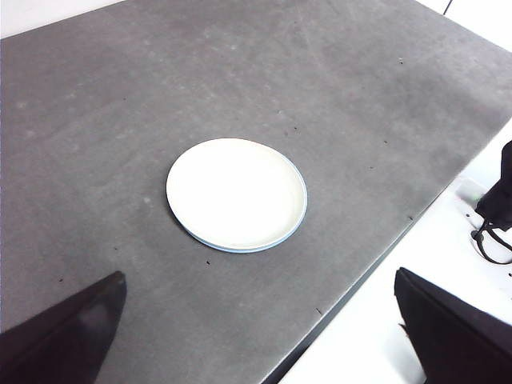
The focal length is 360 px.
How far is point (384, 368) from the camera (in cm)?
44.0
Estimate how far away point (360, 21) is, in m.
0.899
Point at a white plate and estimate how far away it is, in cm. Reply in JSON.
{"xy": [236, 194], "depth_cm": 55.8}
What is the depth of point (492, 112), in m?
0.748
